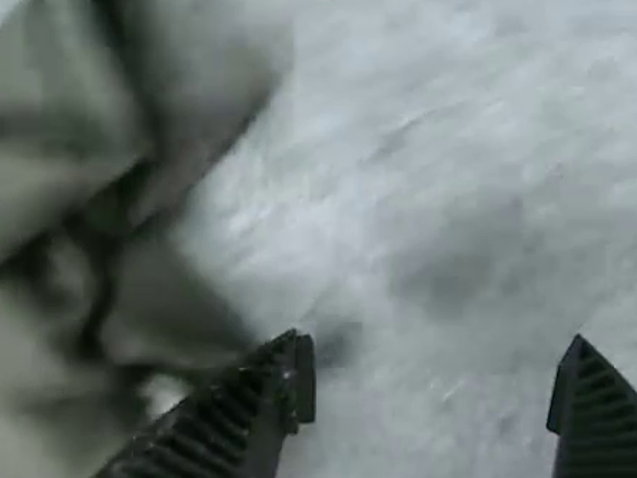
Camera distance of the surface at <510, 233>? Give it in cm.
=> around 13.6 cm
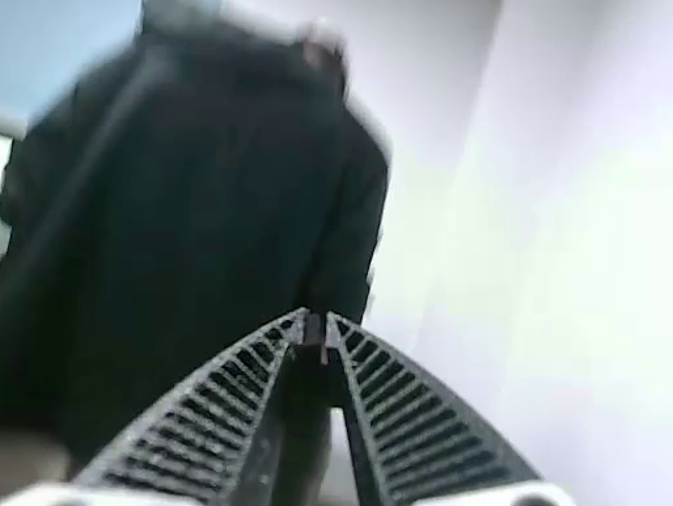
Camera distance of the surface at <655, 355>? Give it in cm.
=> around 118.0 cm
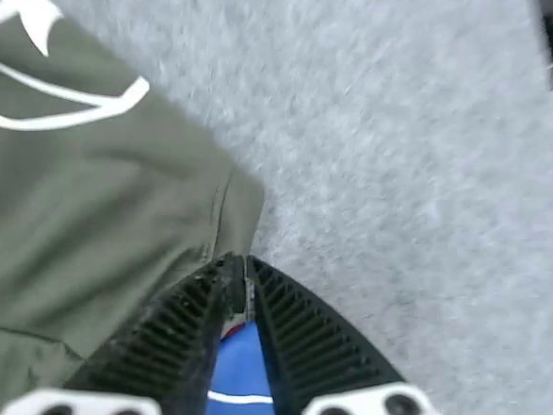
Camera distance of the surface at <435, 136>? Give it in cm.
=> around 24.5 cm
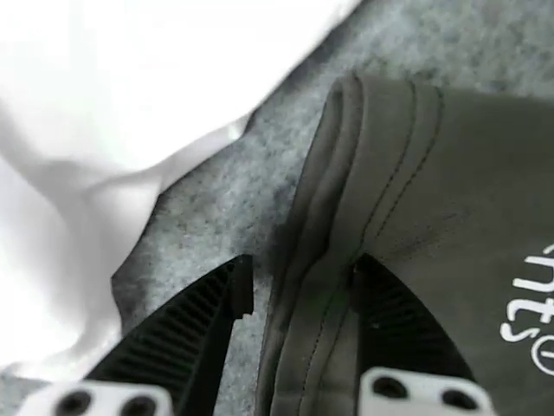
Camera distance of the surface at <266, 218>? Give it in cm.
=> around 11.9 cm
